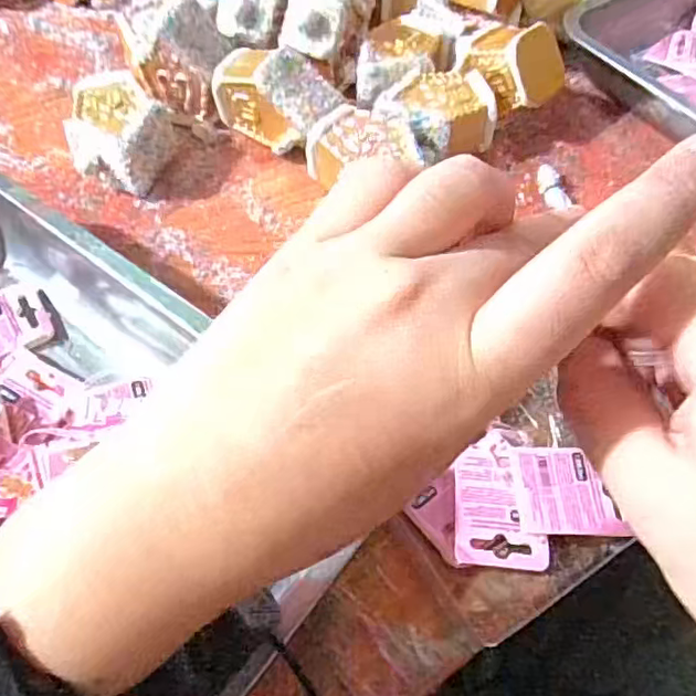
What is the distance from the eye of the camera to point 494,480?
12.77 inches

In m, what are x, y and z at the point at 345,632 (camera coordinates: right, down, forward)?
(-0.001, 0.133, 0.298)

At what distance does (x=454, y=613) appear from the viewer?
0.304m

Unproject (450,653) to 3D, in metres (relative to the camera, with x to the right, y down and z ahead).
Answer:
(0.047, 0.142, 0.296)

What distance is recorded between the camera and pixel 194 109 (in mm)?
486

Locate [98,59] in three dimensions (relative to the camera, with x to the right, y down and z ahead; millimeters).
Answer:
(-214, -248, 548)

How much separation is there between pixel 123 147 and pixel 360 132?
15.7cm

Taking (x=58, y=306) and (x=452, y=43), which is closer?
(x=58, y=306)

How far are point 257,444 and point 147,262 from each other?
29.8 cm

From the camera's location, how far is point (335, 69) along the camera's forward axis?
0.496 metres

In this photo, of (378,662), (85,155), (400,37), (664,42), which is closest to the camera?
(378,662)

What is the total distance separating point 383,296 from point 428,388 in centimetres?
2.4

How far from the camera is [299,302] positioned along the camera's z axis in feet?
0.508

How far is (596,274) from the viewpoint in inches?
5.43

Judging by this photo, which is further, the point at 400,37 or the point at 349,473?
the point at 400,37

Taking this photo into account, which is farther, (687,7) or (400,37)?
(687,7)

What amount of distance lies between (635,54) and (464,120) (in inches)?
8.63

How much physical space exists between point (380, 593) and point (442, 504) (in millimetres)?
53

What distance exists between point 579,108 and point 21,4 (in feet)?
1.646

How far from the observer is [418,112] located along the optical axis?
0.441m

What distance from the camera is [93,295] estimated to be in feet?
1.261

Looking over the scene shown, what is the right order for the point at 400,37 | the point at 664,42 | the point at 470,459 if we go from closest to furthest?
the point at 470,459 → the point at 400,37 → the point at 664,42

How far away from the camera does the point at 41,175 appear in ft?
1.533
